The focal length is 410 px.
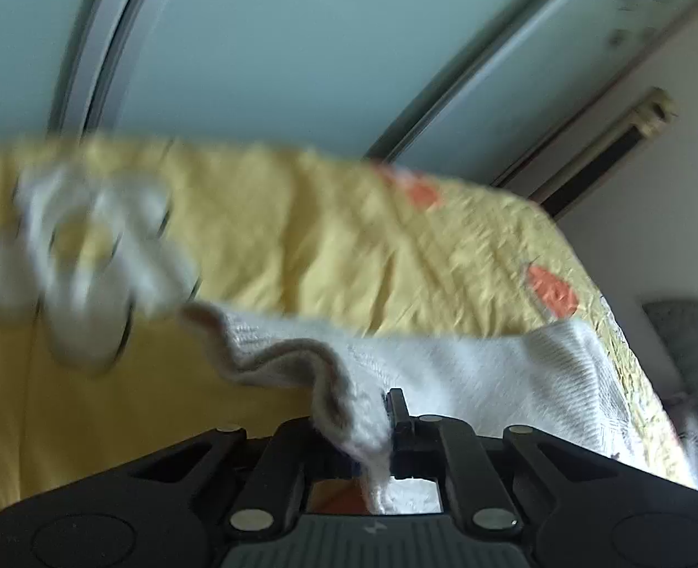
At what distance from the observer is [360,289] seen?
0.794 feet

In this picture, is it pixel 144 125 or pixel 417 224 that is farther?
pixel 144 125

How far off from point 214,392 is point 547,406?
0.716ft

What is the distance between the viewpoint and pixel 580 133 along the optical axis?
51.56 inches

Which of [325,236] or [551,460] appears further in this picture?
[325,236]

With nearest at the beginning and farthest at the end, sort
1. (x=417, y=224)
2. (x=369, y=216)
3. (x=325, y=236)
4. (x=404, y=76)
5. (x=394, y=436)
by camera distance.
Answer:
1. (x=394, y=436)
2. (x=325, y=236)
3. (x=369, y=216)
4. (x=417, y=224)
5. (x=404, y=76)

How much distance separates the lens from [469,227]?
0.412 m

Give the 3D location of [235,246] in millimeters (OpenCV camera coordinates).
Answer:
(-56, -19, 197)

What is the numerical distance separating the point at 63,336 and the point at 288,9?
1.843 ft

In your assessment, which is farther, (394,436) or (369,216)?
(369,216)

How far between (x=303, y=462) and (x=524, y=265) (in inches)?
17.66

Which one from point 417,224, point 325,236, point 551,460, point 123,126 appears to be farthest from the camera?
point 123,126

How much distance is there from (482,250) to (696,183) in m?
1.323

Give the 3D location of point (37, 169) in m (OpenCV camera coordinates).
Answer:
(-0.144, -0.053, 0.145)

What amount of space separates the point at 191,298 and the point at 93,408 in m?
0.064

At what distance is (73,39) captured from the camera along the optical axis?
0.301m

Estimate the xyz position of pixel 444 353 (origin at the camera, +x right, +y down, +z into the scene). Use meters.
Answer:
(0.060, 0.043, 0.253)

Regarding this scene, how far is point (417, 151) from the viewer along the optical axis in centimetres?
101.9

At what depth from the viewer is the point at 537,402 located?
25.4cm

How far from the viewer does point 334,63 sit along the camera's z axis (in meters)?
0.650

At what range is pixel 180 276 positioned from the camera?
0.536ft

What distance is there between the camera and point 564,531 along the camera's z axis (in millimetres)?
50

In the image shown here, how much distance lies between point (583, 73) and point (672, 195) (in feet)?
1.797
